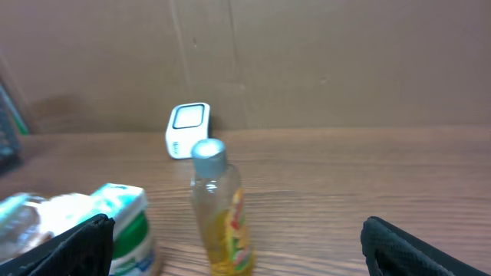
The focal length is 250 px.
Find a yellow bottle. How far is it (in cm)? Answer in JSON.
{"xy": [219, 211], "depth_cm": 22.3}
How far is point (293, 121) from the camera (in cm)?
62.1
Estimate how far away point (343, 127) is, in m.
0.588
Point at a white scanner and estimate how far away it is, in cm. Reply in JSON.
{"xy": [188, 128], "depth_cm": 53.5}
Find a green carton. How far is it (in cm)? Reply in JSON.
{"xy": [126, 225], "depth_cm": 24.9}
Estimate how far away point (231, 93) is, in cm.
63.0
